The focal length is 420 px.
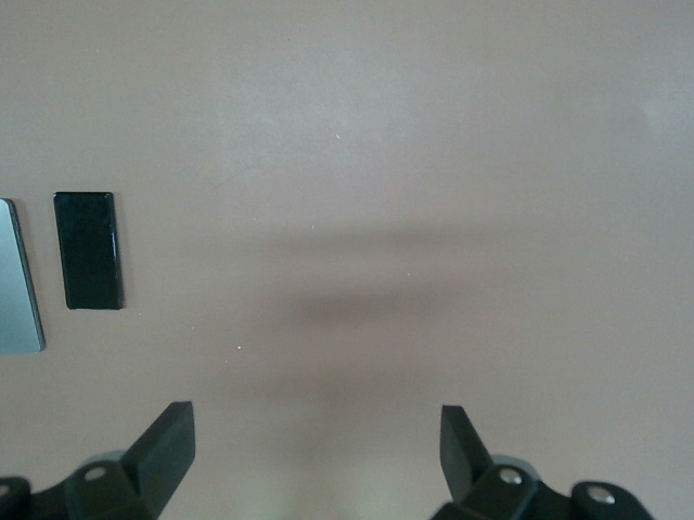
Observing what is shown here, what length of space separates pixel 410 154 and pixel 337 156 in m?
0.093

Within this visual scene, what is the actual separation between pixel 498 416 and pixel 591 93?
1.501 feet

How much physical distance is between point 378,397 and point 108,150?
19.29 inches

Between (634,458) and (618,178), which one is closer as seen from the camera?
(618,178)

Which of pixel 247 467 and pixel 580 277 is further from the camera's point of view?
pixel 247 467

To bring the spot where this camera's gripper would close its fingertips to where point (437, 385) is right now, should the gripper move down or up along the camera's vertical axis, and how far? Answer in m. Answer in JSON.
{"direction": "down", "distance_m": 0.118}

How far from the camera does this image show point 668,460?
0.633 m

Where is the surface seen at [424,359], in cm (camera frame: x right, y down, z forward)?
(10.6, 13.8, 59.3)

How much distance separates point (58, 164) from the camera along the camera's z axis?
0.531 metres

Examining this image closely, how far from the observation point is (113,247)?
55.0 cm

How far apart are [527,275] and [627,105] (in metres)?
0.248

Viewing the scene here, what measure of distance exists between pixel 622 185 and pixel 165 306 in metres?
0.634

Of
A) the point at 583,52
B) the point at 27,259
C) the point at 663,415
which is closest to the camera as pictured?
the point at 583,52

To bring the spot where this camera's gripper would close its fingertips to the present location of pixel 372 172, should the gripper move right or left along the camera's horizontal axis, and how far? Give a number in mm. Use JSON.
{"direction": "right", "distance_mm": 40}

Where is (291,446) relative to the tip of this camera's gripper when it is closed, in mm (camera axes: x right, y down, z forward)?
(-76, 214, 453)

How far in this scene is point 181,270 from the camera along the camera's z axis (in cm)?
56.2

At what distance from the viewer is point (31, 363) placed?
585mm

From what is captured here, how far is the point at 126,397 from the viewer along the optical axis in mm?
598

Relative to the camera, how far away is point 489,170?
543 millimetres

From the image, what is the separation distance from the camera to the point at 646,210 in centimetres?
55.6

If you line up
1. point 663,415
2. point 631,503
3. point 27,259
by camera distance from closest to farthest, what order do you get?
point 631,503
point 27,259
point 663,415

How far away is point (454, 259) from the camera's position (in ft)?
1.856

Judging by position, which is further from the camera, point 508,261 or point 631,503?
point 508,261

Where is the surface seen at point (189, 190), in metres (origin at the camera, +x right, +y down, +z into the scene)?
(-0.207, -0.093, 0.541)

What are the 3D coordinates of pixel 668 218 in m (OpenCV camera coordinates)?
(0.429, -0.058, 0.559)

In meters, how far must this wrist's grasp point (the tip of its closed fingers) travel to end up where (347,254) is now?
0.404

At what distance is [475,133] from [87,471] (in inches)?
20.80
